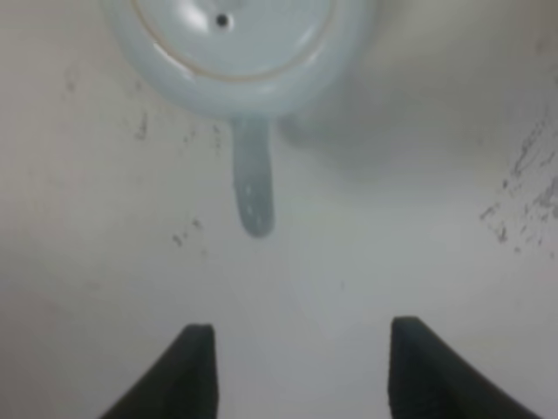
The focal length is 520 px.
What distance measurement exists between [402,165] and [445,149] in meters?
0.017

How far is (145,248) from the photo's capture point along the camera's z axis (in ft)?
0.687

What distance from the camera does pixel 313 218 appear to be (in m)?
0.209

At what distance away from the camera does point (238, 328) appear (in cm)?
22.0

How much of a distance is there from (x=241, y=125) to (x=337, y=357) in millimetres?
106

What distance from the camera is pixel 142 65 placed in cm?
19.1

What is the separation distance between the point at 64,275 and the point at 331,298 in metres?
0.108

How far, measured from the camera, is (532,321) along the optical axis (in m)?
0.223

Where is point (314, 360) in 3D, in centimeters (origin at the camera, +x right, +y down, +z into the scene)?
(1.6, 6.3, 22.5)

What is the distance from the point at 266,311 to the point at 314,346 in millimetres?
26

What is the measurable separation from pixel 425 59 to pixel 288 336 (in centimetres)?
12.2

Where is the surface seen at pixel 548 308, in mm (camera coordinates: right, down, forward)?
(114, 40, 222)

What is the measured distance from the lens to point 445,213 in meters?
0.210

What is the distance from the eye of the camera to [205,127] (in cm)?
19.7

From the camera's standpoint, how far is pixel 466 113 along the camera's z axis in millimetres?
200

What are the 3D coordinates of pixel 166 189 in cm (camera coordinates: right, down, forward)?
(-4.3, -0.9, 20.3)

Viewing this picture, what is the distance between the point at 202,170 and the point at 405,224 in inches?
3.28

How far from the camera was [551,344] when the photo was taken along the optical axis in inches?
8.89
